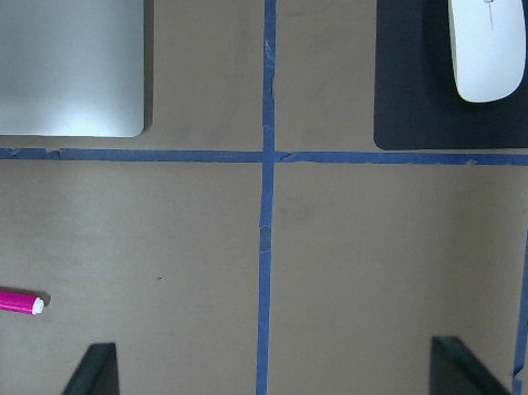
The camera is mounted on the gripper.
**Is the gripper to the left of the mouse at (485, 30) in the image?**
yes

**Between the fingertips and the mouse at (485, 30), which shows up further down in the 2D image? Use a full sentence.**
The fingertips are further down in the 2D image.

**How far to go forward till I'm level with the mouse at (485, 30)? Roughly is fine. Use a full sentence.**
Moving straight along its axis, the tool tip reaches the level of the mouse at (485, 30) after 10 inches.

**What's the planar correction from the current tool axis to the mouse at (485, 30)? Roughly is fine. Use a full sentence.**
The in-plane displacement from the gripper axis to the mouse at (485, 30) amounts to 7 inches to the right and 5 inches up.

